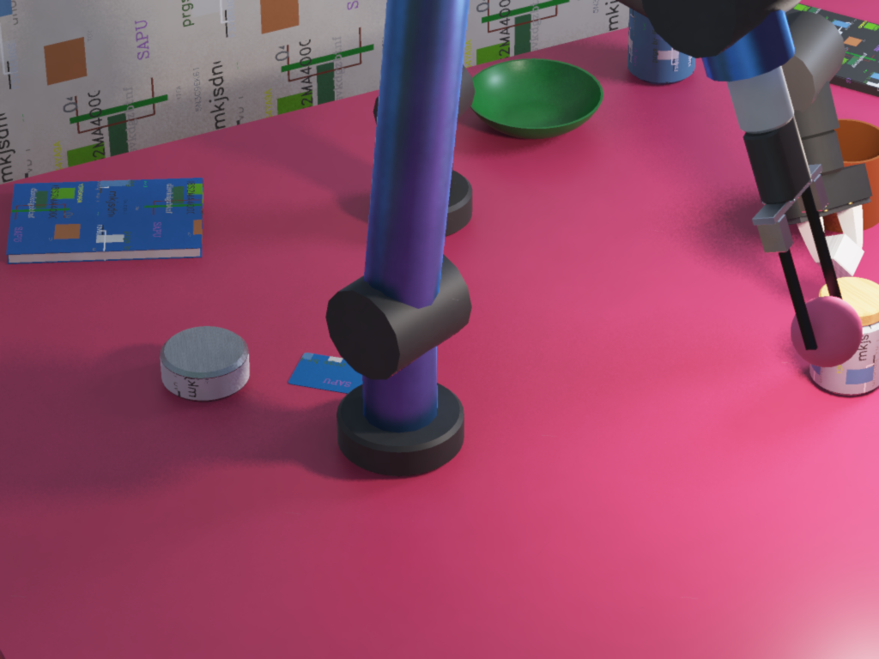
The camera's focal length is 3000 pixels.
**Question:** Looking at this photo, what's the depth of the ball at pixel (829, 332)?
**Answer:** approximately 7.7 ft

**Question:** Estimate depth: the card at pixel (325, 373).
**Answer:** approximately 9.5 ft

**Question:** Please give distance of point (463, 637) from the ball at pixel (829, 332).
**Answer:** approximately 1.5 ft

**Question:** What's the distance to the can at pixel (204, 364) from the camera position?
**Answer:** approximately 9.4 ft

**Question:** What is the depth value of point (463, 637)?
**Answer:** approximately 8.5 ft

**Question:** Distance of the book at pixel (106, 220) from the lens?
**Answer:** approximately 10.2 ft

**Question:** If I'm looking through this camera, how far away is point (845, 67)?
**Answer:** approximately 11.0 ft

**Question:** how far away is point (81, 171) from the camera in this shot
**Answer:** approximately 10.6 ft

